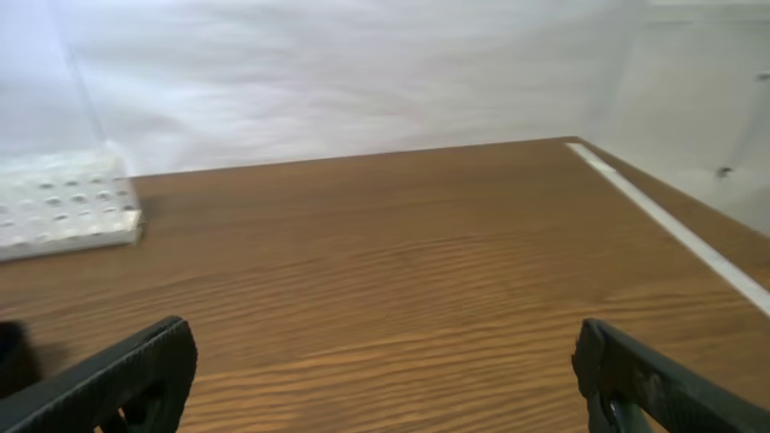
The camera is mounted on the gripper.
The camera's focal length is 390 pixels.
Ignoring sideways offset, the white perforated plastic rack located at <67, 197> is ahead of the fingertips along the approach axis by 24.4 cm.
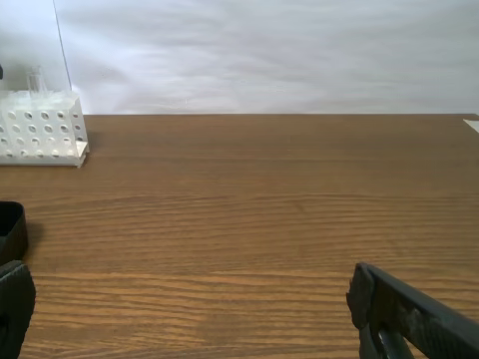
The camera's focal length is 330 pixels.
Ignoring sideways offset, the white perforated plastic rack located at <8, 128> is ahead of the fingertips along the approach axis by 31.8 cm.
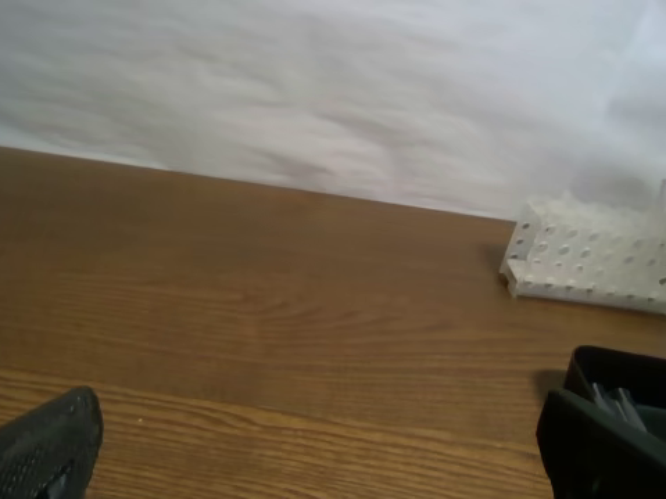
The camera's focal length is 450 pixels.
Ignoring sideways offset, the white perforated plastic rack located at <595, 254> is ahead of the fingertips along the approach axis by 32.8 cm.
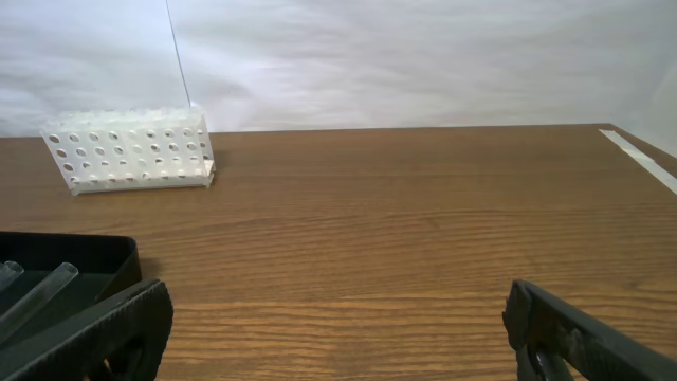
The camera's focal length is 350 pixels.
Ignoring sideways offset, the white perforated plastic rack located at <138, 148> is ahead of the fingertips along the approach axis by 30.3 cm.
